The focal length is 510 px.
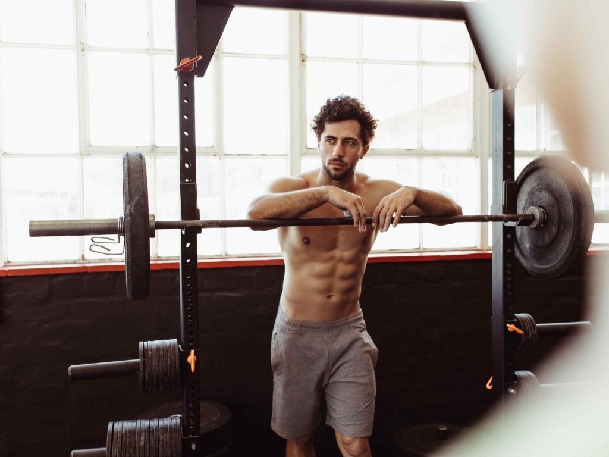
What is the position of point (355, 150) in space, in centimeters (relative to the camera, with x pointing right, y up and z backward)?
(21, 32, -210)

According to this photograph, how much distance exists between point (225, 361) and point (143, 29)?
1736 millimetres

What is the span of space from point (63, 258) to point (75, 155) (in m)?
0.52

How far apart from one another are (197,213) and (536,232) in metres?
1.15

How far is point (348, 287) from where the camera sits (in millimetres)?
2115

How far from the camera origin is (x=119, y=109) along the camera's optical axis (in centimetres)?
257

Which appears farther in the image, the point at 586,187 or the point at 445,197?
the point at 445,197

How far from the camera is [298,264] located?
2.10 metres

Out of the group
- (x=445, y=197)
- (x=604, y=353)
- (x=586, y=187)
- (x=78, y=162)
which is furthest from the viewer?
(x=604, y=353)

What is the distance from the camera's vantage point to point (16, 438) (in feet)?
7.96

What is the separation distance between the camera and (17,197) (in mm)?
2475

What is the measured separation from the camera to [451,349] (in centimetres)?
289

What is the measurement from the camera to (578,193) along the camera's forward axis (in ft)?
5.13

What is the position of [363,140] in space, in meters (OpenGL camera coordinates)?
(0.25, 0.37, -2.13)

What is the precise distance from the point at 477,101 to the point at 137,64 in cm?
190

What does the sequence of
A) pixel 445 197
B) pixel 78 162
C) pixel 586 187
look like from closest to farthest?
pixel 586 187 < pixel 445 197 < pixel 78 162

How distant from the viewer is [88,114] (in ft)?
8.33

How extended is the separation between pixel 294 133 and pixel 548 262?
148 centimetres

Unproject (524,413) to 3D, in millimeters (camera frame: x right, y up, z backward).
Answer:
(762, -639, -1760)

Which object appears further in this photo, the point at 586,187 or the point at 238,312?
the point at 238,312

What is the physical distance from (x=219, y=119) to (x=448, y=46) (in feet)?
4.59

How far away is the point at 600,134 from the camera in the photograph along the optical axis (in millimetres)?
1138
